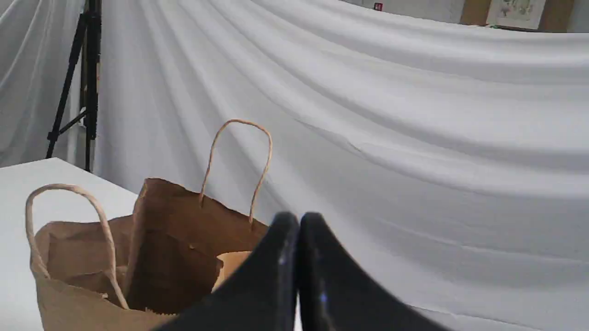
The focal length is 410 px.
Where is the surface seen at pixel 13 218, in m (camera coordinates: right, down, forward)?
(-0.536, 0.119, 0.787)

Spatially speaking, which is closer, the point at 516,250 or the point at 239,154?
the point at 516,250

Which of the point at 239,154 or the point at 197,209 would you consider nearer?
the point at 197,209

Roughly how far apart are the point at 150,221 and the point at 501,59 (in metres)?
0.620

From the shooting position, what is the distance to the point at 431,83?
2.565 ft

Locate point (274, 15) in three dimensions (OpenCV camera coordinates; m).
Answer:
(-0.048, -0.328, 0.959)

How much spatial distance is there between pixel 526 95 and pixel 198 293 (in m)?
0.611

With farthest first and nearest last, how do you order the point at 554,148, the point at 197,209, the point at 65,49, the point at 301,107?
the point at 65,49 → the point at 301,107 → the point at 554,148 → the point at 197,209

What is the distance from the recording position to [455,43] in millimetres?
753

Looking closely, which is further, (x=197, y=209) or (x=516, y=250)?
(x=516, y=250)

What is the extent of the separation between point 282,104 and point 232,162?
0.256 meters

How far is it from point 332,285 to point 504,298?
0.800 metres

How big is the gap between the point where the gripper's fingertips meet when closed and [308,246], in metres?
0.026

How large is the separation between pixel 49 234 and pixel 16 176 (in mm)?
725

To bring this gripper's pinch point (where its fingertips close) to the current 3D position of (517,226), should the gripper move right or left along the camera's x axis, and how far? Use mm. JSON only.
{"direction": "right", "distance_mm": 381}

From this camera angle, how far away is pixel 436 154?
79.3 centimetres

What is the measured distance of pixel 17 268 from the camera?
25.93 inches

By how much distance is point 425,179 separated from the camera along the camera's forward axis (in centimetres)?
79.4

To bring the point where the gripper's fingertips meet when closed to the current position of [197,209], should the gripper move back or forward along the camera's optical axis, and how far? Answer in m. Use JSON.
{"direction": "forward", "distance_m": 0.344}

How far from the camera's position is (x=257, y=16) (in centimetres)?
98.9

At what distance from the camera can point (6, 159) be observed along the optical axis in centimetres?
174.7

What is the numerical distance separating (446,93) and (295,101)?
33.3cm

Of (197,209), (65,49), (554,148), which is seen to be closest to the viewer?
(197,209)

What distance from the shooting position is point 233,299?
7.1 centimetres

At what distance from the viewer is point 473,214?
0.751 meters

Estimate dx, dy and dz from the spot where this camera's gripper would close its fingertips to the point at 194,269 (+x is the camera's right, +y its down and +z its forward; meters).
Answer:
(-0.120, 0.105, 0.361)

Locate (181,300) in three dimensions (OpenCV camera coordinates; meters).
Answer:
(-0.136, 0.173, 0.494)
